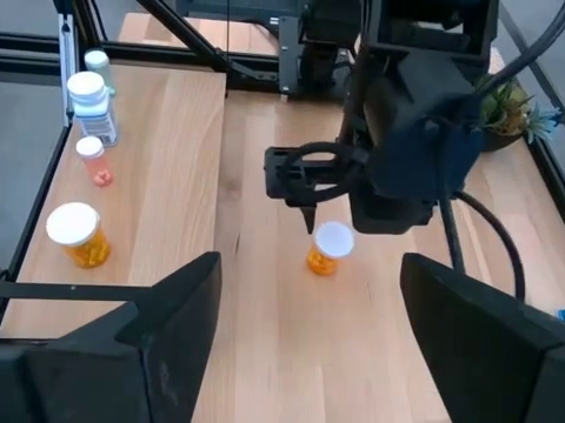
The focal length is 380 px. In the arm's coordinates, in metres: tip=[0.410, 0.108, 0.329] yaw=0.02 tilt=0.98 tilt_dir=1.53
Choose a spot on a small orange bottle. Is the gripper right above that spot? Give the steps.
Small orange bottle: at (326, 249)
Spot straight below the gripper: (258, 414)
Offset right in the picture ≈ 0.069 m
Offset up in the picture ≈ 0.156 m
Picture right, in the arm's axes = (cos(yaw), sin(yaw)) = (cos(0.02), sin(0.02)) = (1.000, 0.020)
Picture up, in the arm's axes = (-sin(yaw), cos(yaw)) = (-0.020, 1.000)
Move = offset right × picture right + offset up × picture up = 0.069 × (1.000, 0.020) + 0.156 × (-0.020, 1.000) = (0.066, 0.157) m
Goal = tip + move = (0.410, 0.108) + (0.066, 0.157) = (0.476, 0.265) m
Length of the move = √(0.066² + 0.157²) = 0.170 m
Lined up (within 0.02 m)? 0.170 ≥ 0.02, so no
